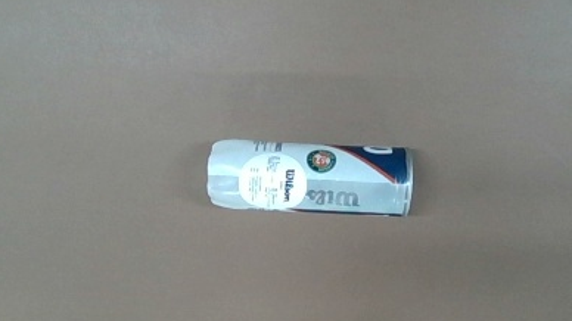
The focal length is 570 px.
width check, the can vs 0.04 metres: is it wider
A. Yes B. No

A

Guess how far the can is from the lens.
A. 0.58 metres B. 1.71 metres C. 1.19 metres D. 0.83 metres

A

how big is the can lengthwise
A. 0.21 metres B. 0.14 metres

A

